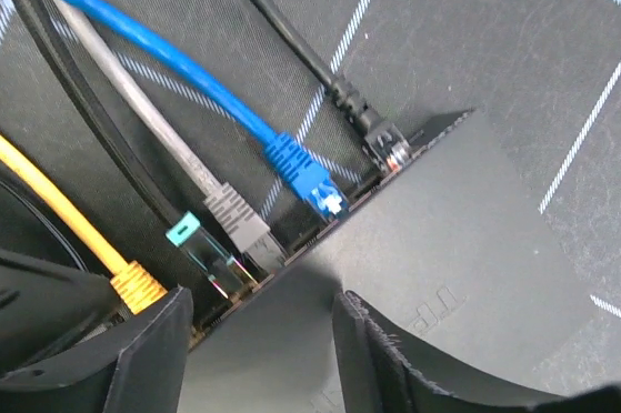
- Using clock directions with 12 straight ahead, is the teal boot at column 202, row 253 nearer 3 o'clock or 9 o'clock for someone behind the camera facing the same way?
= 9 o'clock
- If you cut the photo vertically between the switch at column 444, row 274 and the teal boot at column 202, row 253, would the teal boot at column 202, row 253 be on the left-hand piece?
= yes
